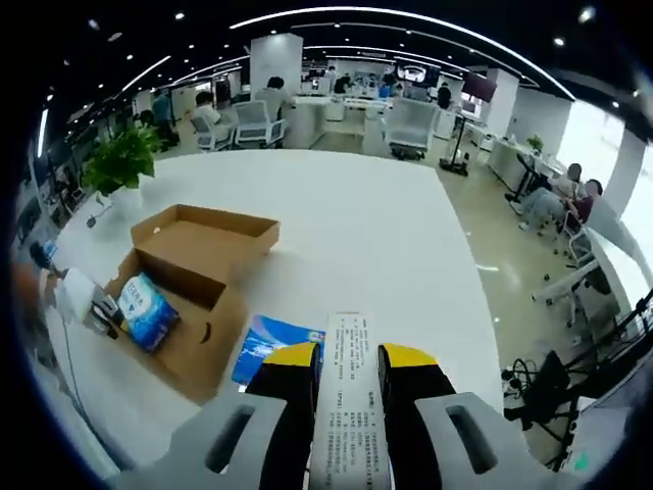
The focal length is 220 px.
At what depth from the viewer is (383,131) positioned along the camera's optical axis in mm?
2051

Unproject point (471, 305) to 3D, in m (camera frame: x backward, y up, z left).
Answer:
(-0.348, -0.108, -0.250)

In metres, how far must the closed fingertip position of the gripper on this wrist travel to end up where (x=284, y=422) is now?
0.083

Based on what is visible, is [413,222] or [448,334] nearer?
[448,334]

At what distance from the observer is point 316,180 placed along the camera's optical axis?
653mm

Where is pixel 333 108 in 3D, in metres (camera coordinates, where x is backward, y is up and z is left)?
(-3.860, 2.955, 0.162)

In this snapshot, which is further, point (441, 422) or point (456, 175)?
point (456, 175)

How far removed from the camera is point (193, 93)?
10.865 ft

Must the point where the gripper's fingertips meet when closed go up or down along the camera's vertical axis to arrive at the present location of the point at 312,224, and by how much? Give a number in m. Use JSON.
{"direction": "up", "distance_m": 0.113}

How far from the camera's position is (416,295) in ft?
1.196

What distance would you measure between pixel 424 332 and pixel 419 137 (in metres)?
2.158

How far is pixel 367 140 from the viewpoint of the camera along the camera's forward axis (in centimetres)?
270.3

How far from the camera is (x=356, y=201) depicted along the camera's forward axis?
573 mm

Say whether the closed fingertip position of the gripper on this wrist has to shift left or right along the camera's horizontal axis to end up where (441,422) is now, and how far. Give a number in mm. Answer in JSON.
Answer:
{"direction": "right", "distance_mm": 19}

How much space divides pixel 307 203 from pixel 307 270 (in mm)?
226

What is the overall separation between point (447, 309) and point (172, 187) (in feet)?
3.196

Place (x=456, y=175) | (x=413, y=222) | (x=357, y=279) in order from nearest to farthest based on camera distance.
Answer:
(x=357, y=279)
(x=413, y=222)
(x=456, y=175)

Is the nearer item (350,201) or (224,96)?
(350,201)

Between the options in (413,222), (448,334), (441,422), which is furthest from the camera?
(413,222)

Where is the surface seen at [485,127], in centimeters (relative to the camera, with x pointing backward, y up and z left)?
(-236.5, 186.9, -221.2)

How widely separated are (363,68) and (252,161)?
17.020ft

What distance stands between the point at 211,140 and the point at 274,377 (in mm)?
2938

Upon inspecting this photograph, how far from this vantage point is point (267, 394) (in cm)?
6.1

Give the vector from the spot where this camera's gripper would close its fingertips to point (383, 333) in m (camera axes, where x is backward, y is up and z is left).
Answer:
(-0.183, -0.075, -0.054)

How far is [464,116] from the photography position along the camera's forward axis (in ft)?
7.461

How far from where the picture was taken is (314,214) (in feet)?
1.702

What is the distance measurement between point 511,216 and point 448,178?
1116 millimetres
